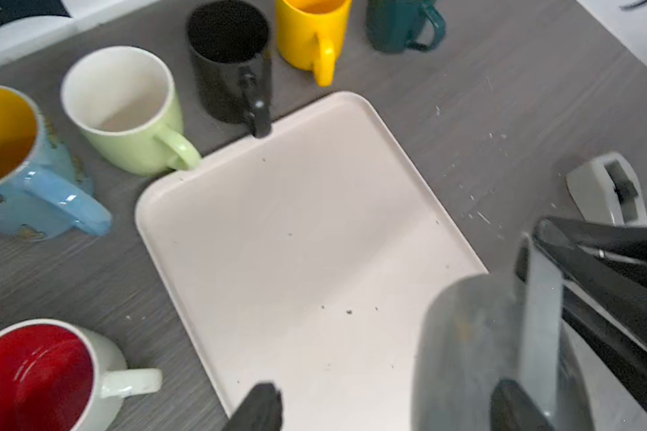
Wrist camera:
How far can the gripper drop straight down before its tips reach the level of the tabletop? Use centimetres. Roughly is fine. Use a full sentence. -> To bring its tips level with the tabletop, the hand must descend 34 centimetres.
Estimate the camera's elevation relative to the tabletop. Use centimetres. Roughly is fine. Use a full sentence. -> The camera is 45 centimetres above the tabletop.
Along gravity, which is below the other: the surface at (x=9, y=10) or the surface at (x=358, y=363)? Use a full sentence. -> The one that's lower is the surface at (x=358, y=363).
